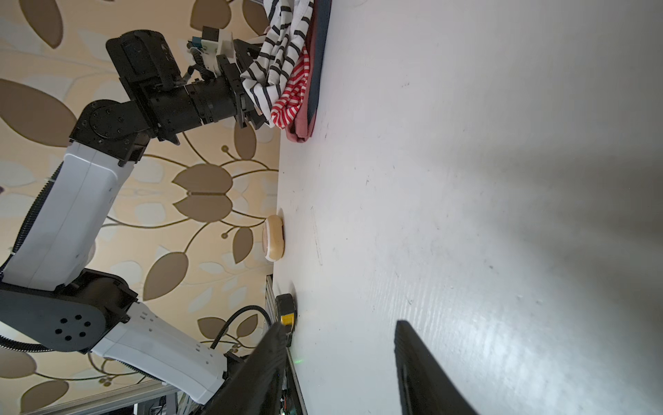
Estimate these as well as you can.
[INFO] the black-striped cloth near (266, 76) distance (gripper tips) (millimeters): 355
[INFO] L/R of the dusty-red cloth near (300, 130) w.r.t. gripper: left
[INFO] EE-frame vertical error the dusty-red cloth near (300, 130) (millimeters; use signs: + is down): -24
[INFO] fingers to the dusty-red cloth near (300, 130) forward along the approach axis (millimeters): 303
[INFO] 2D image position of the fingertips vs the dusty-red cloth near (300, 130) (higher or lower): lower
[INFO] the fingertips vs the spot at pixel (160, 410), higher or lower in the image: higher
